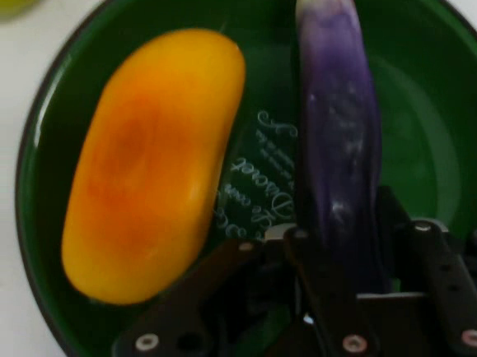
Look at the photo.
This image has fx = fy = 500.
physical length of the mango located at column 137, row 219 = 11.7cm
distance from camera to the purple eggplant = 17.3cm
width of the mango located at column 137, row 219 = 5.7cm
